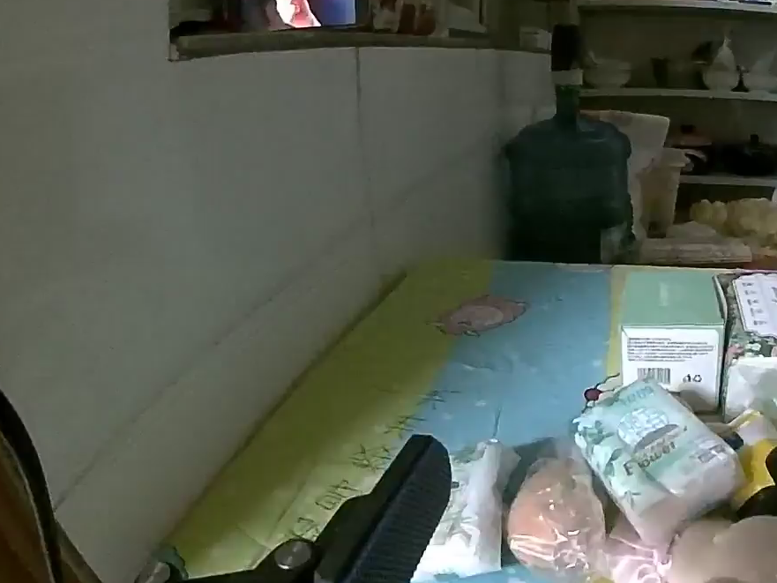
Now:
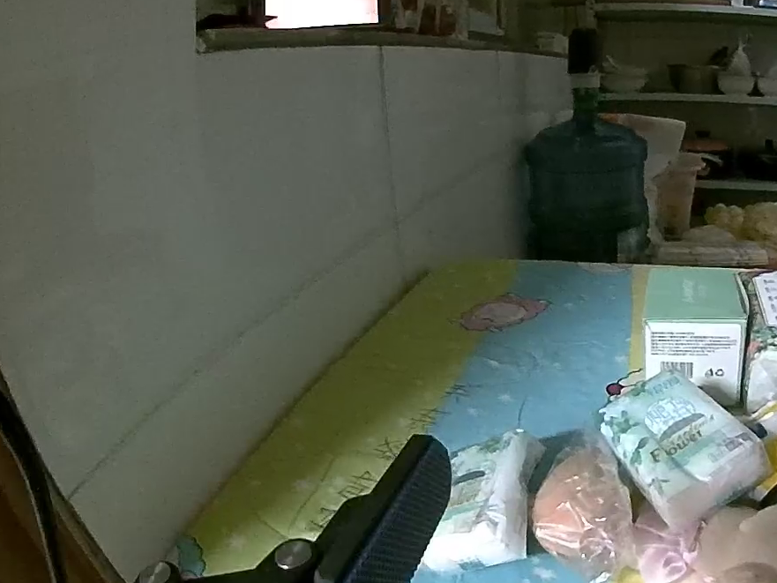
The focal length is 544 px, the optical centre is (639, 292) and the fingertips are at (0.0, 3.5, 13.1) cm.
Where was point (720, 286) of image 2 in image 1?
[698, 289]
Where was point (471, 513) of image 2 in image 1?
[446, 525]
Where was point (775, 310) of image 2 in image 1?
[754, 315]
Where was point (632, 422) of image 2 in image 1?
[606, 432]
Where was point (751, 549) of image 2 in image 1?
[724, 563]
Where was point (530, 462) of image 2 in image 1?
[504, 472]
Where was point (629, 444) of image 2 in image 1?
[602, 456]
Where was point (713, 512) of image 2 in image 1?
[687, 525]
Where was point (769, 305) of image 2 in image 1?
[748, 309]
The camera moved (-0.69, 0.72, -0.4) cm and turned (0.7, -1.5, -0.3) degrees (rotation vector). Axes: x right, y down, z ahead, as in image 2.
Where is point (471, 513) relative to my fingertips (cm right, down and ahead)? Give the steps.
Same point in image 1: (446, 525)
Lens distortion: too large to triangulate
Estimated depth: about 22.6 cm
Right of the camera: about -7.7 cm
Down from the camera: about 10.1 cm
From the fingertips = (right, down, depth) - fingertips = (-7.7, 10.1, 22.6) - (0.0, 3.5, 13.1) = (-7.7, 6.6, 9.5) cm
Between the fingers? no
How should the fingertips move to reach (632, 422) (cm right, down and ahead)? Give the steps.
Same point in image 1: (606, 432)
Lens distortion: small
Corrected for the turn = (606, 432) rotated by (-0.7, 1.5, 0.3) degrees = (619, 439)
Disparity in y = 439 - 422 = 17 px
Pixels from centre = 439 - 292 = 147 px
Depth = (focal length * move down - pixels from centre * move ahead) / disparity = (544 * 0.72 - 147 * (-0.4)) / 17 = (391.68 - (-58.8)) / 17 = 450.48 / 17 = 26.5 cm
Right of the camera = (x - centre x) * depth / focal length = (632 - 639) * 26.5 / 544 = -0.3 cm
Down from the camera = (y - centre y) * depth / focal length = (422 - 292) * 26.5 / 544 = 6.3 cm
From the fingertips = (right, down, depth) - fingertips = (-0.3, 6.3, 26.5) - (0.0, 3.5, 13.1) = (-0.3, 2.8, 13.4) cm
Between the fingers? no
